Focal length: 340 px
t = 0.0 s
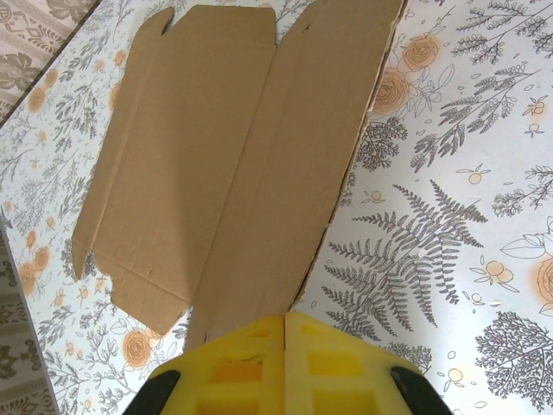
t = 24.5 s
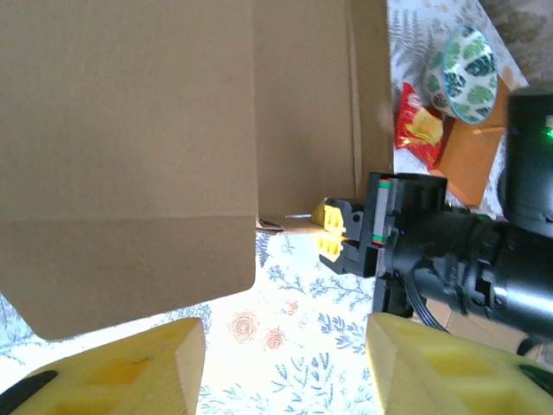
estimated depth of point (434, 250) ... 190 mm
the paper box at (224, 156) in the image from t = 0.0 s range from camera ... 341 mm
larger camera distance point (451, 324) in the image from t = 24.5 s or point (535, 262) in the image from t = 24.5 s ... Point (451, 324) in the image from t = 24.5 s
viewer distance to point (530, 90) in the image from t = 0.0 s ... 244 mm
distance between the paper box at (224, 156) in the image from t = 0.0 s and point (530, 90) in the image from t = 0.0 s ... 261 mm
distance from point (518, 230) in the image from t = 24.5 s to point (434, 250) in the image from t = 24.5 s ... 42 mm
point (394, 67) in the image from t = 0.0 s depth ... 288 mm
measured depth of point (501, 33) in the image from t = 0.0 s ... 257 mm
